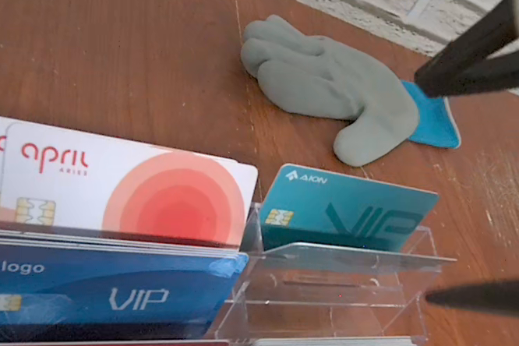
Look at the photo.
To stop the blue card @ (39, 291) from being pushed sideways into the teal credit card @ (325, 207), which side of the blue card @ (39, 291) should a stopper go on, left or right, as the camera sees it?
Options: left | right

right

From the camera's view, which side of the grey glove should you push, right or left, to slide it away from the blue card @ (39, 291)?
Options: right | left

left

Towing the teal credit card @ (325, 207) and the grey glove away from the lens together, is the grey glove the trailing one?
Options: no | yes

no

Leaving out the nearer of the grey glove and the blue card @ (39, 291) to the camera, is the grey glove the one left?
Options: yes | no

yes

